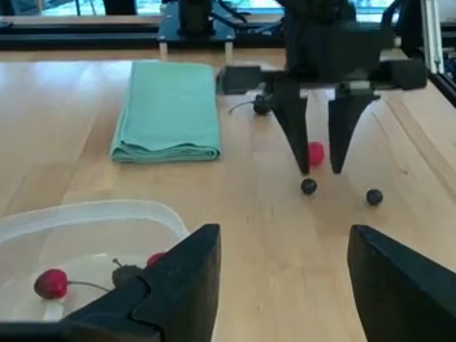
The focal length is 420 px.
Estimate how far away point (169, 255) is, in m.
0.087
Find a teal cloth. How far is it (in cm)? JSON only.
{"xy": [169, 122], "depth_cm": 48.1}
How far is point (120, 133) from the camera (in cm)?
45.3
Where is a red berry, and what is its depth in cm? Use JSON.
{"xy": [53, 282], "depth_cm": 30.2}
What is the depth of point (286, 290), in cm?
32.1
